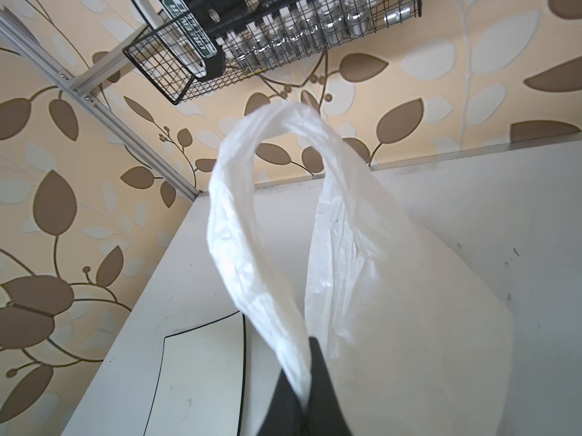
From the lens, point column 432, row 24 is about 351 mm away.
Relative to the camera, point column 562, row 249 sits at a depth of 316 mm.
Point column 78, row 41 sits 568 mm from the camera.
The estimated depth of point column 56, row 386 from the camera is 644 mm.
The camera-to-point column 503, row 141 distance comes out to 451 mm.
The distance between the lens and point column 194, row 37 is 322 mm.
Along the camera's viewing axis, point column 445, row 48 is 369 mm out.
